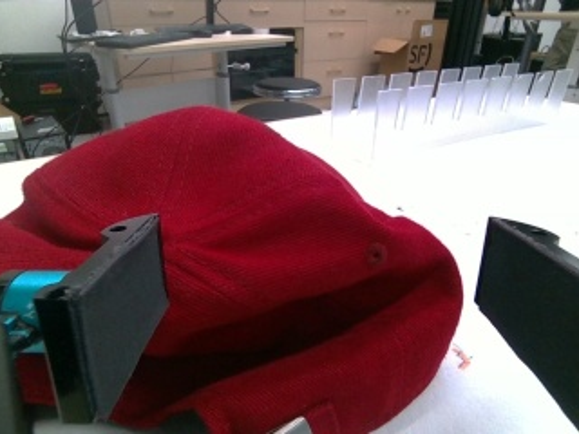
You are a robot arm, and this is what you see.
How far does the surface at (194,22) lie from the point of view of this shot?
234.3 centimeters

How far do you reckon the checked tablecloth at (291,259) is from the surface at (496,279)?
No checked tablecloth visible

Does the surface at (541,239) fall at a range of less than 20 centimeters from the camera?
Yes

